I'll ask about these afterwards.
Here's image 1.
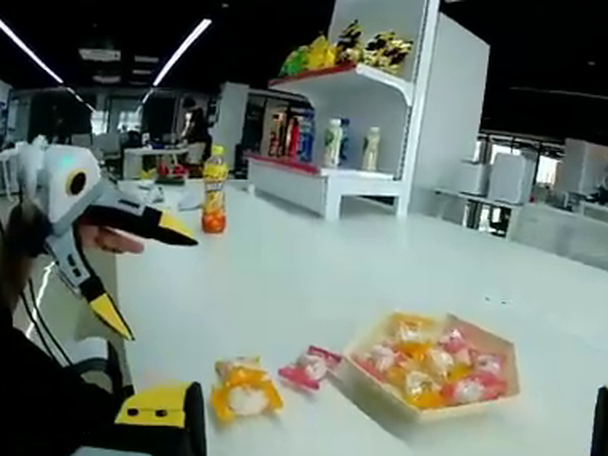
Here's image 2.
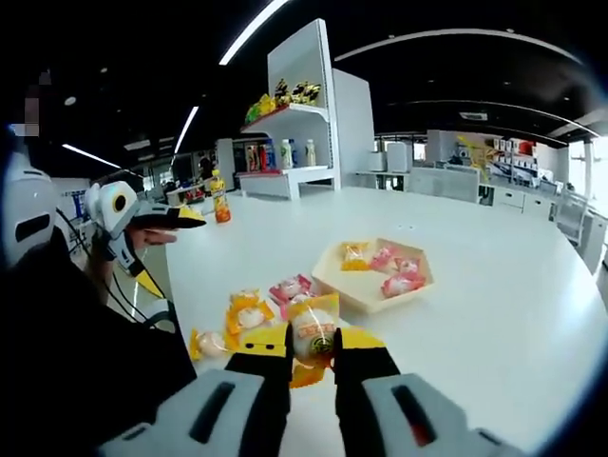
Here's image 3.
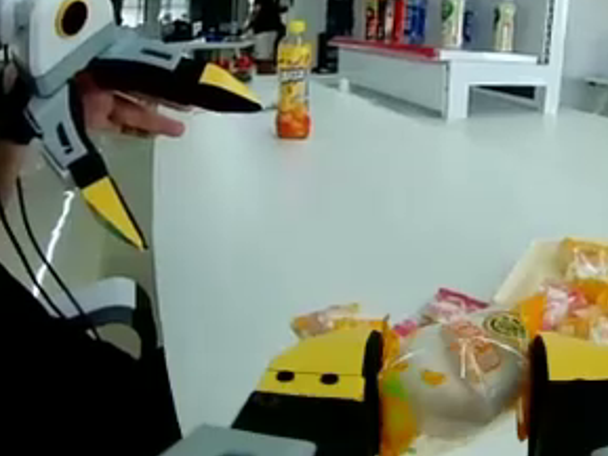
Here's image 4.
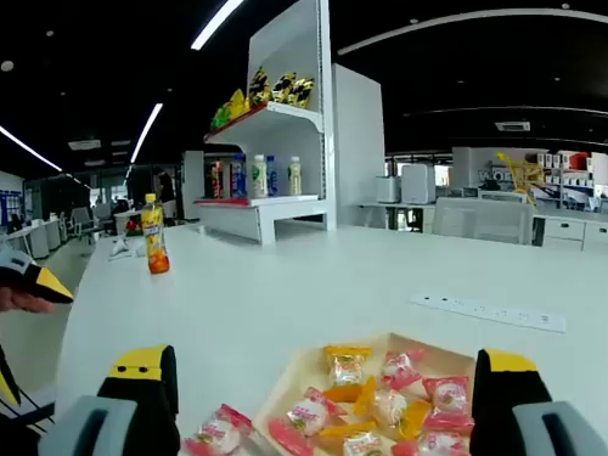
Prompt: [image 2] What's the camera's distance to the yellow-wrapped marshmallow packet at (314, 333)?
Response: The yellow-wrapped marshmallow packet at (314, 333) sits 4 inches from the camera.

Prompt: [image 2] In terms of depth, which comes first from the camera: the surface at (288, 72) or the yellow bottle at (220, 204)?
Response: Of the surface at (288, 72) and the yellow bottle at (220, 204), the one in front from the camera's view is the yellow bottle at (220, 204).

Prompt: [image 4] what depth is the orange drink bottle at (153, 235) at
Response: The distance from the camera to the orange drink bottle at (153, 235) is 24 inches.

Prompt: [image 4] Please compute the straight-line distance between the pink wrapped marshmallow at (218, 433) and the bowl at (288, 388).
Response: The vector from the pink wrapped marshmallow at (218, 433) to the bowl at (288, 388) has a length of 3 inches.

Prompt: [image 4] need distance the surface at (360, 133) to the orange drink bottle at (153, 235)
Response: The surface at (360, 133) and the orange drink bottle at (153, 235) sit about 114 inches from each other.

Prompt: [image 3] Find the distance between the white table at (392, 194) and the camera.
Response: From where the picture was taken, the white table at (392, 194) is about 22 inches away.

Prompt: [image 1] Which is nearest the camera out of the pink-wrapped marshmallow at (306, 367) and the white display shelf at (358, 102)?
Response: Comparing the pink-wrapped marshmallow at (306, 367) with the white display shelf at (358, 102), the nearer to the camera is the pink-wrapped marshmallow.

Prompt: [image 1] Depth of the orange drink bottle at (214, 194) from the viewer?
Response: From where the picture was taken, the orange drink bottle at (214, 194) is about 33 inches away.

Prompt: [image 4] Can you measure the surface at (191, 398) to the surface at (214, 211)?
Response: The direct distance between the surface at (191, 398) and the surface at (214, 211) works out to 43 inches.

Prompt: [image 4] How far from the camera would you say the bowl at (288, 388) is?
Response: Along the camera's viewing axis, the bowl at (288, 388) is 8 inches out.

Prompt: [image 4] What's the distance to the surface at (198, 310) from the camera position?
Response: Measured from the camera, the surface at (198, 310) is 17 inches away.

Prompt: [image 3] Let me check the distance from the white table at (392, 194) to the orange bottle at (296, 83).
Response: The estimated distance from the orange bottle at (296, 83) to the white table at (392, 194) is 13 inches.

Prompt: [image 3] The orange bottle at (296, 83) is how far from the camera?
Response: The orange bottle at (296, 83) lies at roughly 31 inches from the camera.

